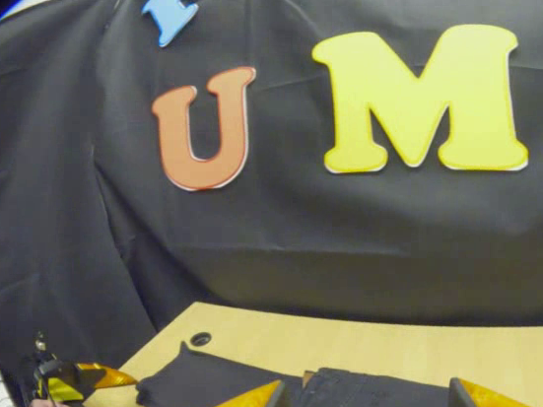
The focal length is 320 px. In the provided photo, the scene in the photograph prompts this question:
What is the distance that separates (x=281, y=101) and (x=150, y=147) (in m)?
0.355

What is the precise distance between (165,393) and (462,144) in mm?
773

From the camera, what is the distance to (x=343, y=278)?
2.034ft

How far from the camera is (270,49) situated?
0.580 metres

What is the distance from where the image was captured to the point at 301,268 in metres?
0.656

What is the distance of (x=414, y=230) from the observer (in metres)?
0.520

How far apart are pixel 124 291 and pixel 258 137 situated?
611 millimetres

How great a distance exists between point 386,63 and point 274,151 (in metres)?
0.283

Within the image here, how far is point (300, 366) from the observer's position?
532 millimetres

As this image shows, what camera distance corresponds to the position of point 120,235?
2.725 feet

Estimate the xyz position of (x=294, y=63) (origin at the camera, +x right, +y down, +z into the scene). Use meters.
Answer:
(0.023, -0.312, 0.568)

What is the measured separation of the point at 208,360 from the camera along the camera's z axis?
60.0 centimetres

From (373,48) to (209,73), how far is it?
340mm

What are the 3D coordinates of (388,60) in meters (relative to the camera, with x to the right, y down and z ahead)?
(0.181, -0.298, 0.485)

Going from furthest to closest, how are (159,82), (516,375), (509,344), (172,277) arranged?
1. (172,277)
2. (159,82)
3. (509,344)
4. (516,375)

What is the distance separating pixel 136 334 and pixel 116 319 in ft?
0.270

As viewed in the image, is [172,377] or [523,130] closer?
[523,130]

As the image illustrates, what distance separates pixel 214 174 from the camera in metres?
0.692

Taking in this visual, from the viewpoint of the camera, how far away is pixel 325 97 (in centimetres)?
55.5

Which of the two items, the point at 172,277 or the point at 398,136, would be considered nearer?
the point at 398,136

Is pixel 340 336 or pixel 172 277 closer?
pixel 340 336

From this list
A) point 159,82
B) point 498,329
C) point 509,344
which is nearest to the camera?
point 509,344

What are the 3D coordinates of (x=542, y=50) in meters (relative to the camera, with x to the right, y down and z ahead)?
(0.417, -0.344, 0.337)
